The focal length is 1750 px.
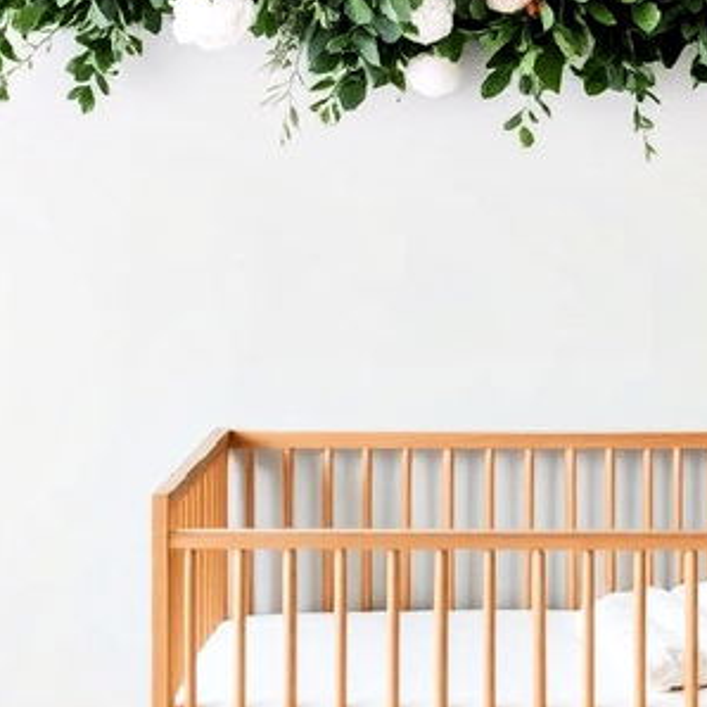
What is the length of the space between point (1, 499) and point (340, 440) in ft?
1.99

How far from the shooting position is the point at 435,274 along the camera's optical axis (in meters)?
2.97

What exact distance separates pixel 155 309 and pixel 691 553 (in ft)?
3.57

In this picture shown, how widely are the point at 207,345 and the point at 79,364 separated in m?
0.22

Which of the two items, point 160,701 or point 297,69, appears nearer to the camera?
point 160,701

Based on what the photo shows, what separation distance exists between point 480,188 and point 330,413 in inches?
18.2

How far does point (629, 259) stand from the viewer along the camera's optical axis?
2942 mm

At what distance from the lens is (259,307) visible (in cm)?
301

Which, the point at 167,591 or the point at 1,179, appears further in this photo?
the point at 1,179

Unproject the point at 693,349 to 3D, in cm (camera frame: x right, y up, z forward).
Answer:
(58, 1, 294)

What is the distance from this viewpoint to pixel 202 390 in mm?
3027

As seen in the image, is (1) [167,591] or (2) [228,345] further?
(2) [228,345]

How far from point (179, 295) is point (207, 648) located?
2.15ft

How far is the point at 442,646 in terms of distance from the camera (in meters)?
2.43

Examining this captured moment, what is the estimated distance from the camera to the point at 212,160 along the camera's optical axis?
2.99m

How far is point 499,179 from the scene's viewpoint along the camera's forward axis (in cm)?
295

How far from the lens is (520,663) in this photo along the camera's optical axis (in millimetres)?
2660

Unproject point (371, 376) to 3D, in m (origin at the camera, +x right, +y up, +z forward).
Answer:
(0.03, -0.04, 3.00)

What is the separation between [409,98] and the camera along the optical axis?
2.95 metres

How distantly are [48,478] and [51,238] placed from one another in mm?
412

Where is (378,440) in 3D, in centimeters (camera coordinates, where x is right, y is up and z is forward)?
(4, -15, 294)
